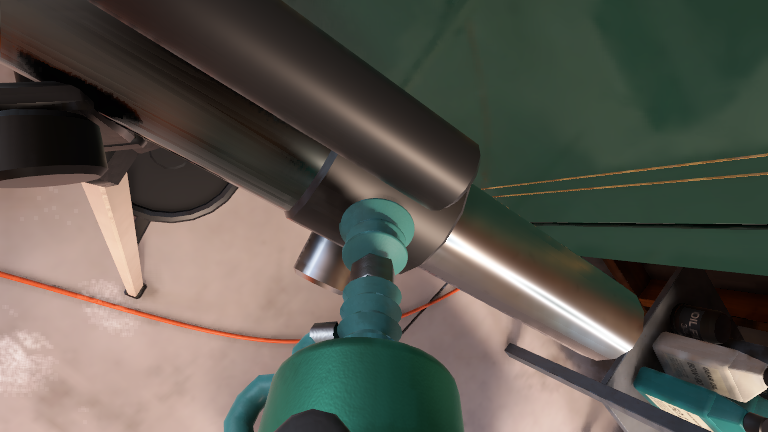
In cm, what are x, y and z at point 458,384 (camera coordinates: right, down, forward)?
(20.0, 45.2, 100.9)

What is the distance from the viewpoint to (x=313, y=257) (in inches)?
6.02

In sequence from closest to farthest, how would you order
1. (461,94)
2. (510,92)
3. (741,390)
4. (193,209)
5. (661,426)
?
(510,92) < (193,209) < (461,94) < (661,426) < (741,390)

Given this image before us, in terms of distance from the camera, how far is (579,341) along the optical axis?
174 millimetres

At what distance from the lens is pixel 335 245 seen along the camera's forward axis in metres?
0.15

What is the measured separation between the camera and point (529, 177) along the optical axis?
1.422 ft

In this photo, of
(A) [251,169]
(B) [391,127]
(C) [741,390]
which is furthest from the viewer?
(C) [741,390]

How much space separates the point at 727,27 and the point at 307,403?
0.29 meters

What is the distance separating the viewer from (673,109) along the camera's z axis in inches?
10.54

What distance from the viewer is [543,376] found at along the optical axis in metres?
1.12

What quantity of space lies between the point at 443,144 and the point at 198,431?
0.91 m

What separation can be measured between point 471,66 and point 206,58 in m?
0.35

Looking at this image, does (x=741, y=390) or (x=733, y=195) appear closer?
(x=733, y=195)

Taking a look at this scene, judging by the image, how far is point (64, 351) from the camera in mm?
692

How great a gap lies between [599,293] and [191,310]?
79.4 cm

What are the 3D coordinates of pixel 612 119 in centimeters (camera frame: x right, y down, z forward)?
(18.7, -7.9, 30.7)

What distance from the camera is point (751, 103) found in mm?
232

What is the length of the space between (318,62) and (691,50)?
270 millimetres

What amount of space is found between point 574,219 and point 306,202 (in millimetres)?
392

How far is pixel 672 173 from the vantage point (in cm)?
30.2

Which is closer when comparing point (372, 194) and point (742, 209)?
point (372, 194)

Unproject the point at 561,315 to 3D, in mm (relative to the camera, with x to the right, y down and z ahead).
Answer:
(76, 43, 162)

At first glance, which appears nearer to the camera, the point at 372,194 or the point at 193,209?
the point at 372,194
